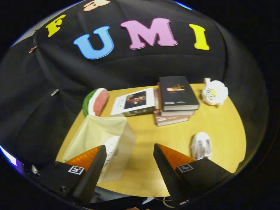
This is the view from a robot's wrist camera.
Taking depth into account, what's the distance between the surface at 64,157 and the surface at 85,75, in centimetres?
around 81.7 cm
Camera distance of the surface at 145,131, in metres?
around 0.455 m
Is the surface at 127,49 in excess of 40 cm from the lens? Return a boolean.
true
